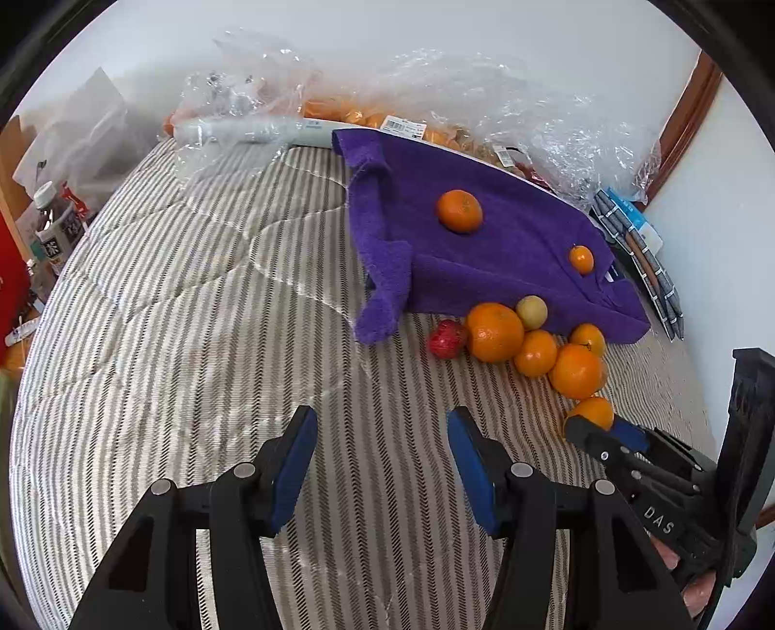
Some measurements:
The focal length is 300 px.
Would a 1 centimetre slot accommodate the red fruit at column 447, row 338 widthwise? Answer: no
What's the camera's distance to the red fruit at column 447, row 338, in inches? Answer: approximately 6.7 inches
